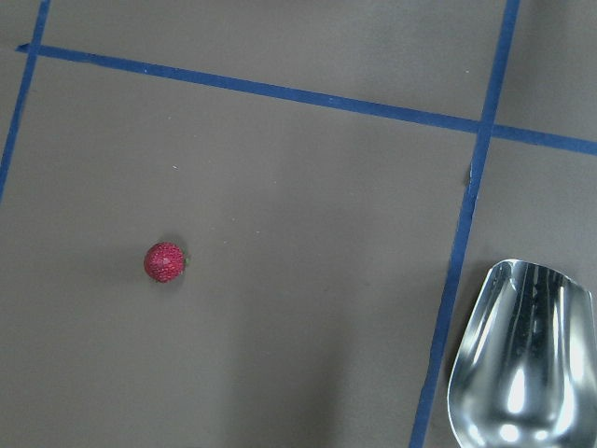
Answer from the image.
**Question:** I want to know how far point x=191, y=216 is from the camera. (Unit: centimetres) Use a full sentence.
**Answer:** The range from the camera to point x=191, y=216 is 36.1 cm.

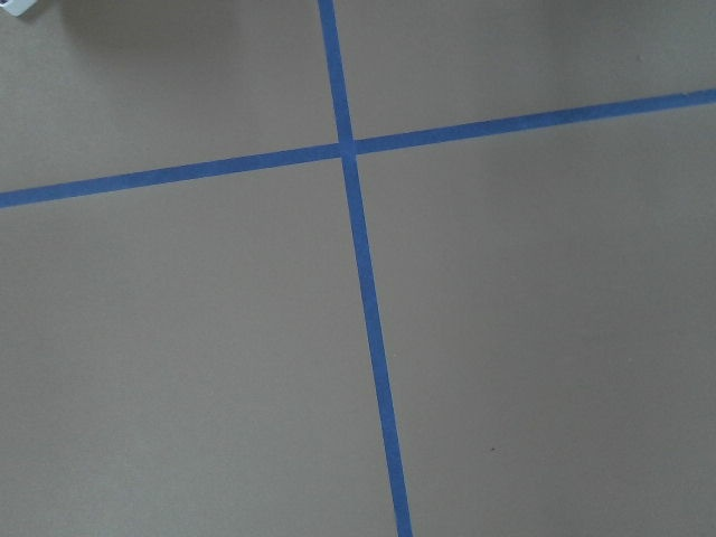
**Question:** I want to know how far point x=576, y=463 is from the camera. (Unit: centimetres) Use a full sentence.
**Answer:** The range from the camera to point x=576, y=463 is 35.6 cm.

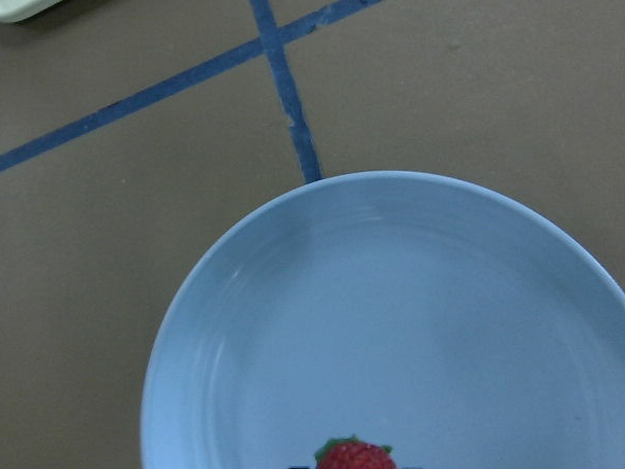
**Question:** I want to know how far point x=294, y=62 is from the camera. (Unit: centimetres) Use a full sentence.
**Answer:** The range from the camera to point x=294, y=62 is 23.8 cm.

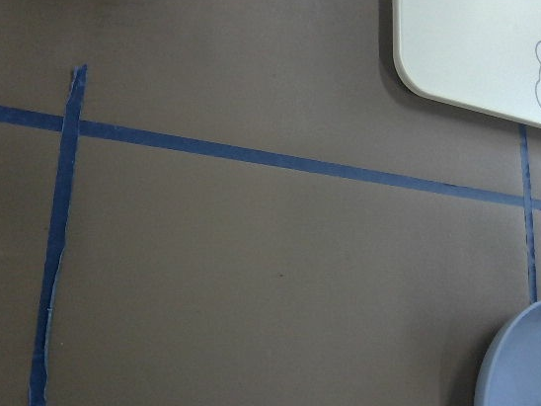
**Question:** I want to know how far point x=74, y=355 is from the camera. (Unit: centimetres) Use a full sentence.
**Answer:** The range from the camera to point x=74, y=355 is 25.8 cm.

